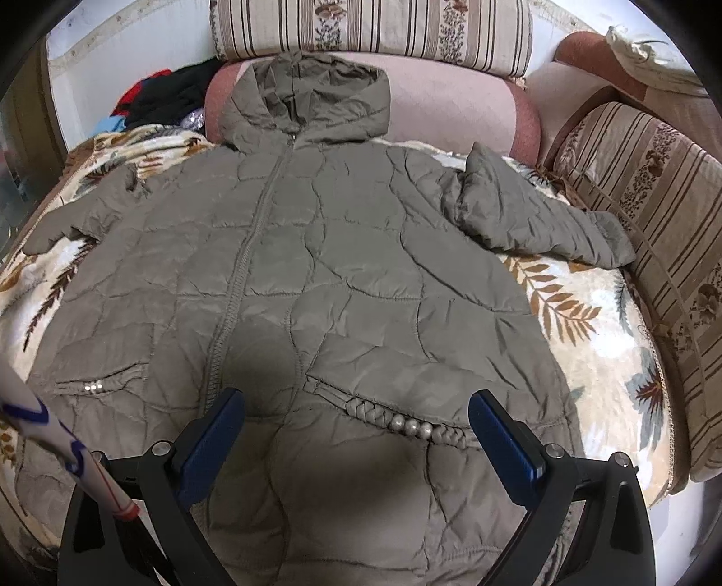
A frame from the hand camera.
Measure the straight-line distance from the jacket at x=289, y=271 to the pink cushion at x=451, y=108.
About 51.2 cm
which is nearer, the pink cushion at x=451, y=108 or the jacket at x=289, y=271
The jacket
Report the depth value at the blanket at x=587, y=316.
About 28.8 cm
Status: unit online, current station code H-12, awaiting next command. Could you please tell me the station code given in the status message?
The station code is H-12.
From where this photo was taken, how far away is the spot at x=431, y=172?
About 35.6 cm
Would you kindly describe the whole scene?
A grey padded jacket is laid out over a cream cover with a leaf and flower pattern, surrounded by striped and pinkish cushions. Some dark, red and blue fabric is piled at the upper left. Two dark gripper fingers reach in from the bottom, and a white stick-like object with blue and red markings is at the lower left.
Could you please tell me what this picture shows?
A grey quilted jacket with a hood lies spread out on a floral cover, with a gripper's two fingers in the foreground.
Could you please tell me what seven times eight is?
Fifty-six
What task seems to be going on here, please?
The gripper seems to be about to handle or fold the jacket.
